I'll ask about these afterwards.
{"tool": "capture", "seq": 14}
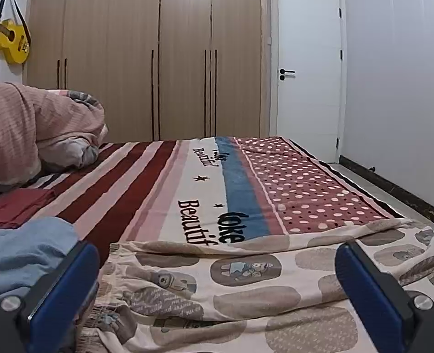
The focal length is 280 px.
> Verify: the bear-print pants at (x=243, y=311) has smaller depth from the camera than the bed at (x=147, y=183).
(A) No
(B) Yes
B
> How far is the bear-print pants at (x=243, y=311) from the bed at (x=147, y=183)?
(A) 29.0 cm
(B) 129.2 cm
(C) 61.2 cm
C
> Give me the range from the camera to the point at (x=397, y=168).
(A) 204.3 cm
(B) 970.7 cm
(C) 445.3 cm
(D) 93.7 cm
A
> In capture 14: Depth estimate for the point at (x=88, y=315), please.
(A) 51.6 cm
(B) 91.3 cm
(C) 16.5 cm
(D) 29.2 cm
D
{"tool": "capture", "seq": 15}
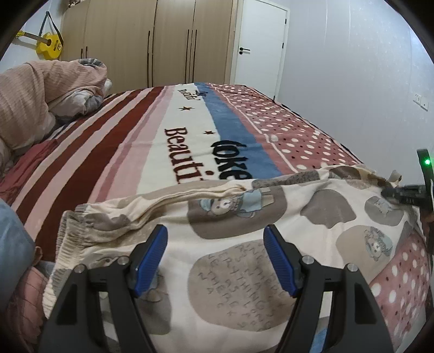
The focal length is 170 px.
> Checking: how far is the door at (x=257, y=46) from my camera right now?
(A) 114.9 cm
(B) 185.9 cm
B
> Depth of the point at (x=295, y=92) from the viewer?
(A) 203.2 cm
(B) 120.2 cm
A
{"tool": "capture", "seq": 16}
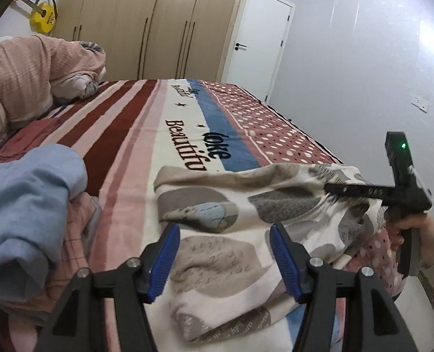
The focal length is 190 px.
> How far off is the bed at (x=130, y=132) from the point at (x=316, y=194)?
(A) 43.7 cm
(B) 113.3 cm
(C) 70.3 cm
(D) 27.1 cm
A
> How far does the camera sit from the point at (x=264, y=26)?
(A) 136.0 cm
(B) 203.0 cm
B
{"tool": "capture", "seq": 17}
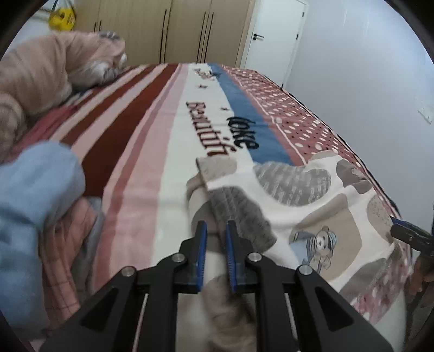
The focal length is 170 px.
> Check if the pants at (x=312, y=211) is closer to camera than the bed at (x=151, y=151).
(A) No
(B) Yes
B
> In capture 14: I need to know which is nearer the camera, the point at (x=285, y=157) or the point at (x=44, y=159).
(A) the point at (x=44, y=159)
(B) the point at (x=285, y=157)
A
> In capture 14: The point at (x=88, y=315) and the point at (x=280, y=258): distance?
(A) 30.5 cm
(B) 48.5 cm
A
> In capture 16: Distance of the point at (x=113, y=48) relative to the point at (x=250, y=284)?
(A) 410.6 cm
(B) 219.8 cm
B
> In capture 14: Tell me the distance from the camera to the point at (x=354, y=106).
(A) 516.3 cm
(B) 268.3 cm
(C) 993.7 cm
B
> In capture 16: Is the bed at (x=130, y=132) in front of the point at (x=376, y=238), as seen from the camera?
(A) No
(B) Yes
A
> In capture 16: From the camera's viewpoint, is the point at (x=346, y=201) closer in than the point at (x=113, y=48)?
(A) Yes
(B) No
A
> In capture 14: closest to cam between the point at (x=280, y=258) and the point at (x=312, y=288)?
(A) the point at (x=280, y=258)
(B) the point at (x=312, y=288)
B
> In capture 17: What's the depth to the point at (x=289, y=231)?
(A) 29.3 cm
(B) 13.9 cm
B
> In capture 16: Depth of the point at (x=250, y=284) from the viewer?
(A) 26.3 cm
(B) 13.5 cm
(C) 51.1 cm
B
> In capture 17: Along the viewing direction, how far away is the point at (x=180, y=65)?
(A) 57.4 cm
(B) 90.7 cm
B
